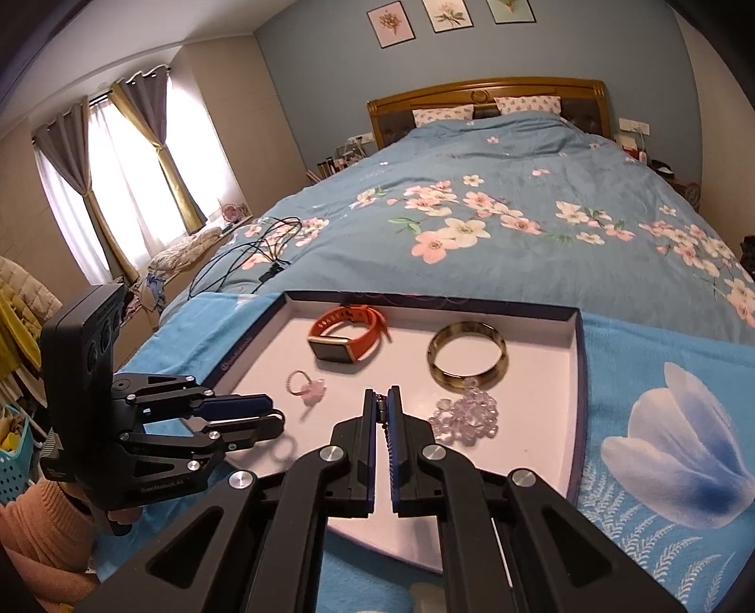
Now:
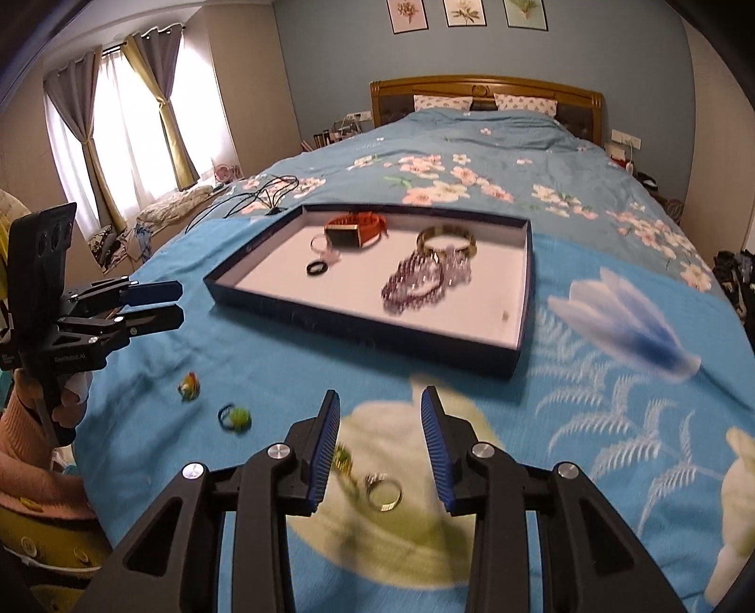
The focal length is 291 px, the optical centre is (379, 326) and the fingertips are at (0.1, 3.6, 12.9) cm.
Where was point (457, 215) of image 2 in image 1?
[481, 307]
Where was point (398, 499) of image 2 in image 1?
out of view
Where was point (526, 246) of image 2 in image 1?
[576, 350]
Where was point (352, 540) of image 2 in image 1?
out of view
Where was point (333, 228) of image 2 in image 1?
[317, 341]
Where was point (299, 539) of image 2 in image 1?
out of view
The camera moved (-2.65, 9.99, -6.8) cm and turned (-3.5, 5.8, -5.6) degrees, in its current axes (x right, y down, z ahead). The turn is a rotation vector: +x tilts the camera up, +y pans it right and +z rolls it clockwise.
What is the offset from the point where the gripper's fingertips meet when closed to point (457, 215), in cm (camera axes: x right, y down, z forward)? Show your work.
Same point in image 1: (481, 307)
Lens distortion: too large to triangulate
Depth ~ 29.4 cm
Right of the camera ~ 8.7 cm
Down from the camera ~ -12.2 cm
From the fingertips = (right, down, depth) - fingertips = (8.7, -12.2, 29.4) - (0.1, 3.6, 12.9) = (8.6, -15.8, 16.5) cm
Is that point where the fingertips would close? no
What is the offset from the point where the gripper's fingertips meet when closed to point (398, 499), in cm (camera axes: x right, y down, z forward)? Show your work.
Same point in image 1: out of view, so can't triangulate
Depth ~ 12.9 cm
Right of the camera ~ 1.0 cm
Down from the camera ~ 8.8 cm
From the fingertips = (right, down, depth) - fingertips = (1.0, 8.8, 12.9) - (0.1, 3.6, 12.9) = (0.9, 5.2, 0.0) cm
Is that point where the fingertips would close? no
